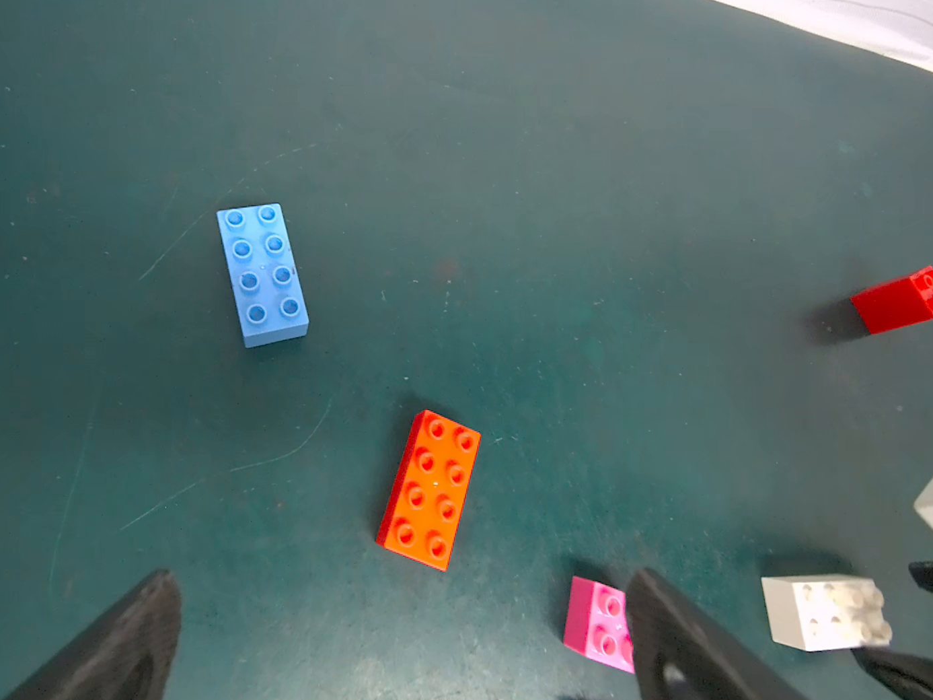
Scanning the picture right to left like Arabic text, which would you reach first, the blue brick at pixel (270, 310) or the pink square brick at pixel (598, 635)?
Answer:
the pink square brick
In a swap of the pink square brick at pixel (598, 635) and the blue brick at pixel (270, 310), is the pink square brick at pixel (598, 635)'s trip across the image toward the right or left?
Answer:
left
